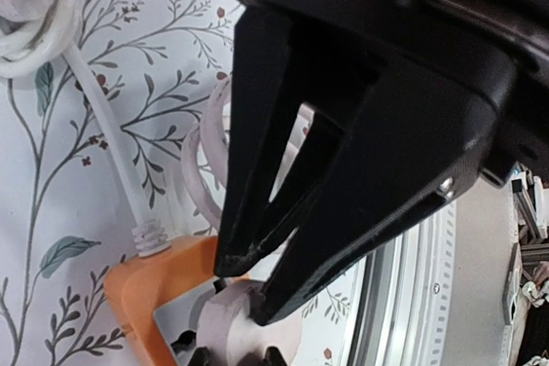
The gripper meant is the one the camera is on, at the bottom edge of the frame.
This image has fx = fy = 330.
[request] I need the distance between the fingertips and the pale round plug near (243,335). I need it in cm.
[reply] 1.0 cm.
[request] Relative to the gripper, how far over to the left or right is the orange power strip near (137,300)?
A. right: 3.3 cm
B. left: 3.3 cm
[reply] B
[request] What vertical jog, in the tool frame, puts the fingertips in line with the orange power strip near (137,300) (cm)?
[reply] Up: 1.1 cm.
